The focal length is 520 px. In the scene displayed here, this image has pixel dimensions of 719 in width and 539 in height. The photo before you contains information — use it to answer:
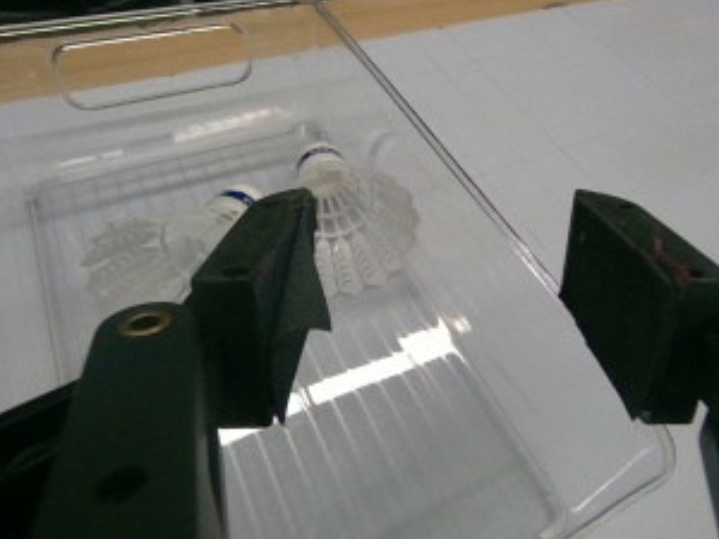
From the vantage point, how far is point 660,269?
7.7 centimetres

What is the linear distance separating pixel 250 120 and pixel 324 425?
190mm

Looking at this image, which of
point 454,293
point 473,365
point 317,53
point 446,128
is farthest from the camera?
point 446,128

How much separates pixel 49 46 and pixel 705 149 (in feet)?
1.226

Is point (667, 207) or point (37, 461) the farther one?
point (667, 207)

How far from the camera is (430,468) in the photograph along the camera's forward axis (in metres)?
0.197

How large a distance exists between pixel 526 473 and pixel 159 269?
0.170 meters

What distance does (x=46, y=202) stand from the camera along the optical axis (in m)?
0.268

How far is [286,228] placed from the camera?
0.314ft

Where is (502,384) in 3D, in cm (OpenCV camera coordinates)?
(6.2, 4.9, 21.8)

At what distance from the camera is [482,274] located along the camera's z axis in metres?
0.253

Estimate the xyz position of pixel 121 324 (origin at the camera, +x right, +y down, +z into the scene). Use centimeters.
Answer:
(-3.3, 0.8, 7.7)

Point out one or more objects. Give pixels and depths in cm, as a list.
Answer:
- tray (413, 401): 21.3 cm
- cut-out handle (152, 63): 34.8 cm

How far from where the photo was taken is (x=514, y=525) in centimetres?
18.5

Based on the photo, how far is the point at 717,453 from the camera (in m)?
0.069

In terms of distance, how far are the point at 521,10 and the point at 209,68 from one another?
0.279 m

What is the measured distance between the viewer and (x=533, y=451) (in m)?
0.201

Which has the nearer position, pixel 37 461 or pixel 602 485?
pixel 37 461
